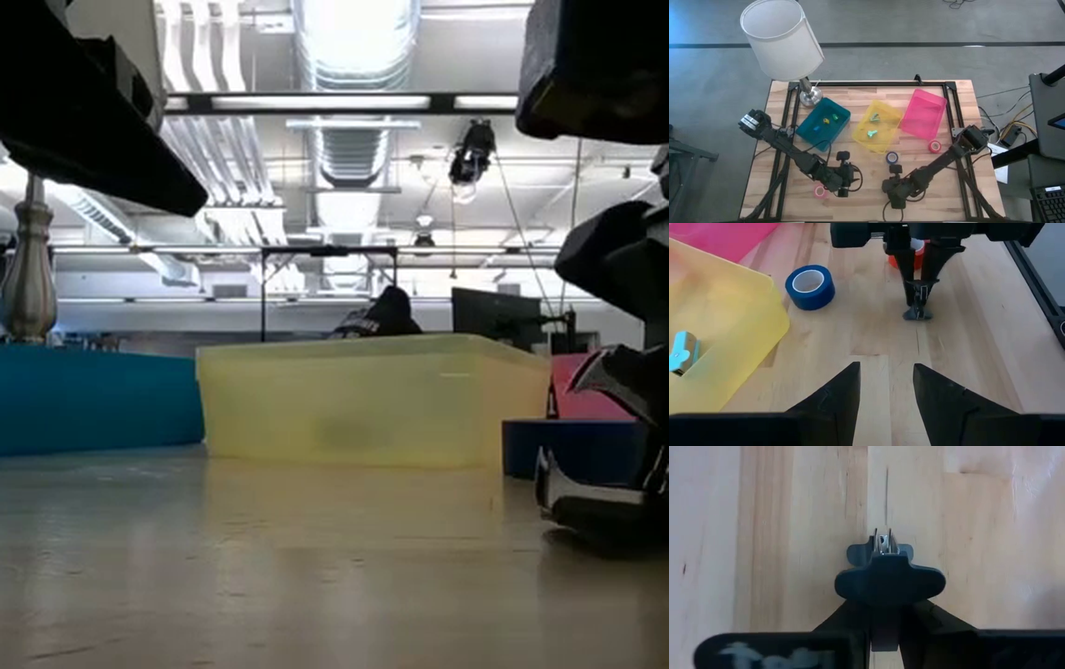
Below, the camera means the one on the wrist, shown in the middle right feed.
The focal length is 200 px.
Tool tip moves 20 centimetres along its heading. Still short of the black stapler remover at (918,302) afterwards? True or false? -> False.
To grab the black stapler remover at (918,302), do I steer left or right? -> Right.
